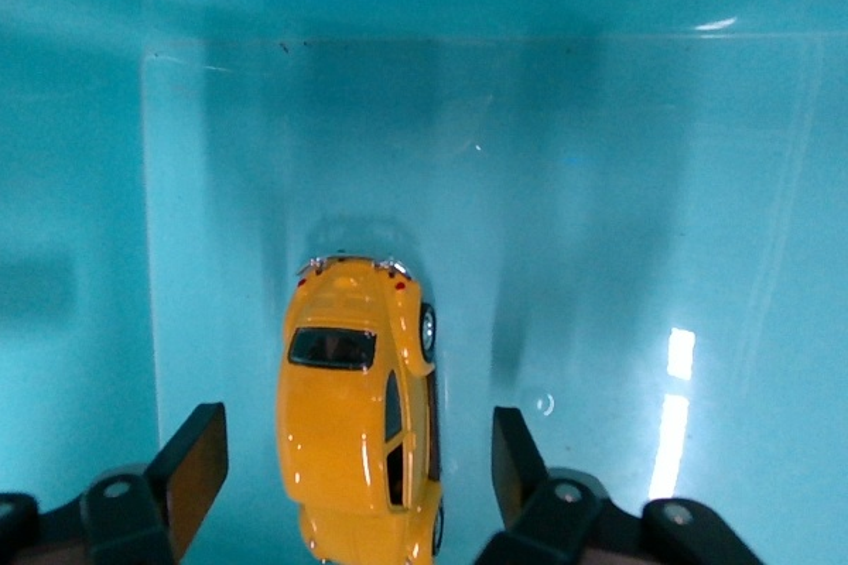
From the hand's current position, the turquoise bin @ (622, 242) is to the right.
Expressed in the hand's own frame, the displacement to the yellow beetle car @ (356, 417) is 0.1 centimetres to the left, 0.9 centimetres up and 1.3 centimetres back.
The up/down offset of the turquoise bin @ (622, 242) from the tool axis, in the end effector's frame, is 5.7 centimetres up.
